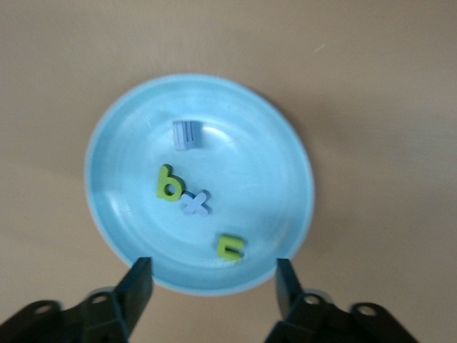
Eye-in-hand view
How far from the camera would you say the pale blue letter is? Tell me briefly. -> 9.3 inches or so.
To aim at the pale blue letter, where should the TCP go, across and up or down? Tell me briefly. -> It needs 1.0 inches to the left and 3.5 inches up.
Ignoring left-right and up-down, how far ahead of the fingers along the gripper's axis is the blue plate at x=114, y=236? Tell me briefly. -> 3.8 inches along the approach axis.
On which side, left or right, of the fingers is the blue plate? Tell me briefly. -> Should be left.
